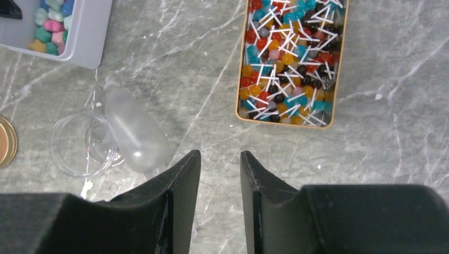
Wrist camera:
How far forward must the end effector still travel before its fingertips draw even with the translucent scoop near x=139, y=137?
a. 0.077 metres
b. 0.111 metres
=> b
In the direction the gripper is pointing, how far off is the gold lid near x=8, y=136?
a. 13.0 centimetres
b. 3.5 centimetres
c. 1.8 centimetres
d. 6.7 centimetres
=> a
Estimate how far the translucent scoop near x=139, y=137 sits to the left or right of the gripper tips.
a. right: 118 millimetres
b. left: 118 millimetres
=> b
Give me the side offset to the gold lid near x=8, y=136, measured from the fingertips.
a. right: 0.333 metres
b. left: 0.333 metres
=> b
